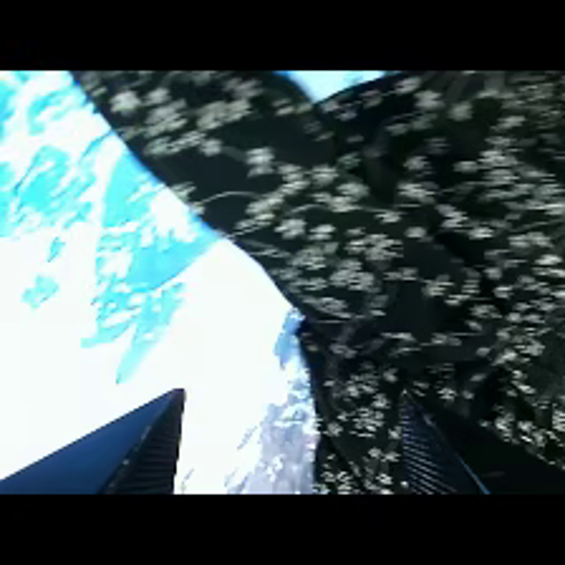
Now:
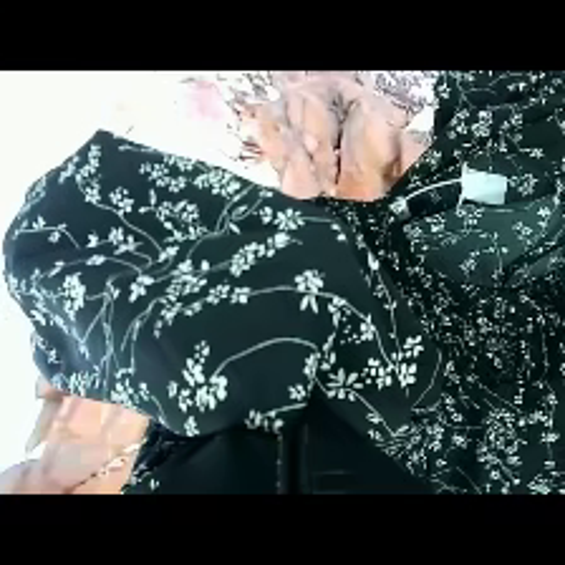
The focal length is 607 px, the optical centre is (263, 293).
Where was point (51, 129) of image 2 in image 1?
out of view
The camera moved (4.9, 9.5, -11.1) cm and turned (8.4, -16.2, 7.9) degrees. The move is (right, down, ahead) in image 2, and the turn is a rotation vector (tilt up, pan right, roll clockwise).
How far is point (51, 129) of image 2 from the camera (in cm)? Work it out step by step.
In image 1: out of view, so can't triangulate
Depth ≈ 37.8 cm
